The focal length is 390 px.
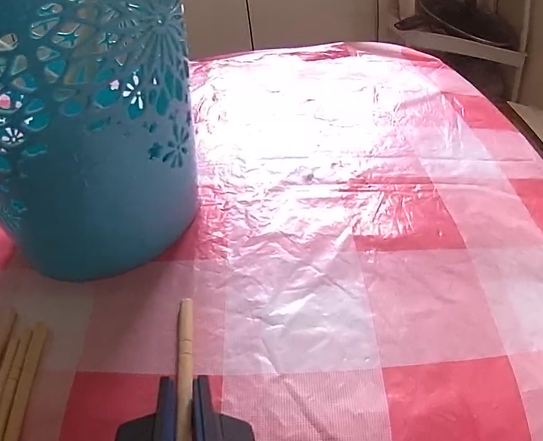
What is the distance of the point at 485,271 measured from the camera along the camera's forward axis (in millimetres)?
159

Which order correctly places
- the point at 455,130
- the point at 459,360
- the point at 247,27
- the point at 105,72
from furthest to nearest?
1. the point at 247,27
2. the point at 455,130
3. the point at 459,360
4. the point at 105,72

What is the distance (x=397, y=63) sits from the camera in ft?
1.086

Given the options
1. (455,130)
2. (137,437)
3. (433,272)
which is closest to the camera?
(137,437)

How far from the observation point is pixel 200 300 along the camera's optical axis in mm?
150

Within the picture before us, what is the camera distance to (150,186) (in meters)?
0.146

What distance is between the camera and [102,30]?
0.324ft

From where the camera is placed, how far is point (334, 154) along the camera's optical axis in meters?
0.224

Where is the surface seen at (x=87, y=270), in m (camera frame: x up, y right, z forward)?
(-0.020, -0.079, 0.152)

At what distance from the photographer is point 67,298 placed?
0.150m

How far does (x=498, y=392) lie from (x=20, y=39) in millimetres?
191

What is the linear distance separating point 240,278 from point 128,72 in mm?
91

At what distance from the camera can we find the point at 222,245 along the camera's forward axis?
17.2 centimetres

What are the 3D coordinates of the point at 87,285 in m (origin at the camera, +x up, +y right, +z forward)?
(-0.027, -0.080, 0.155)

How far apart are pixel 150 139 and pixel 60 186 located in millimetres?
36

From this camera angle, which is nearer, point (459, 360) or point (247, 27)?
point (459, 360)

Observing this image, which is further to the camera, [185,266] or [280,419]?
[185,266]

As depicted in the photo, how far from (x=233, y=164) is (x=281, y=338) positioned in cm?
11.3

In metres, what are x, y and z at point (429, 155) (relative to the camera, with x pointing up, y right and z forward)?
(0.043, 0.099, 0.224)

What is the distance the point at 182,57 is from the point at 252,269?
91mm

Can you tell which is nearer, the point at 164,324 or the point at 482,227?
the point at 164,324

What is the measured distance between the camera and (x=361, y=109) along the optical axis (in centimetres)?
26.5

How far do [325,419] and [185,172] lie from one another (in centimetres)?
11.5
